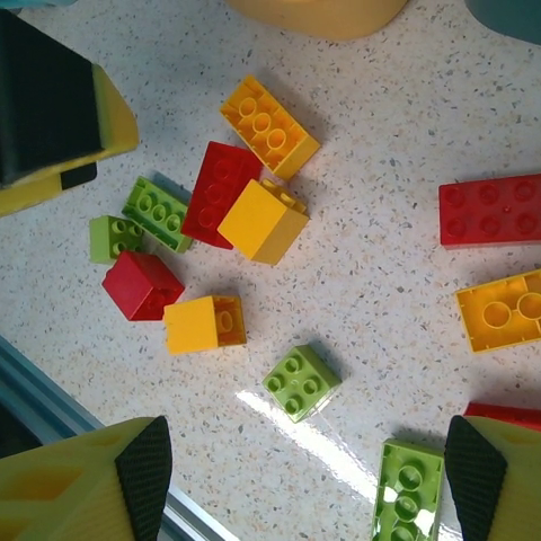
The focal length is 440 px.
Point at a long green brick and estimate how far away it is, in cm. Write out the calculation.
Position in the image: (407, 490)
Opposite edges: (377, 489), (440, 494)
Span in pixels = sqrt((440 - 377)^2 + (494 - 489)^2) = 63 px
Real span ≈ 3.3 cm
Distance from the camera = focal length * real span / span in pixels = 440 * 3.3 / 63 = 23.0 cm
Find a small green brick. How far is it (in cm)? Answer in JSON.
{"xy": [302, 382], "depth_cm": 24.9}
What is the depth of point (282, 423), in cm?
27.4
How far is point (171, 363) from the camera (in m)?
0.31
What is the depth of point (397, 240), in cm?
25.2
